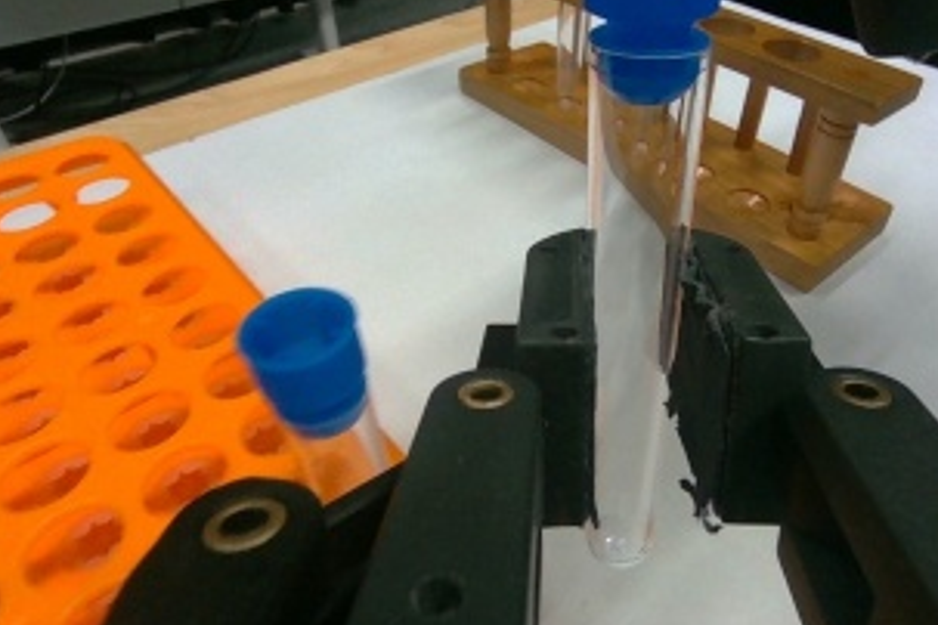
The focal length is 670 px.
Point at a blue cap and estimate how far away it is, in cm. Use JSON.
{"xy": [298, 341], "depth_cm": 9.6}
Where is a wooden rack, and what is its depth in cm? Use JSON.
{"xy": [775, 199], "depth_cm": 30.3}
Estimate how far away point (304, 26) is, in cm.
204.4
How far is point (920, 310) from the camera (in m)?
0.273
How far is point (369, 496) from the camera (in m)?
0.071
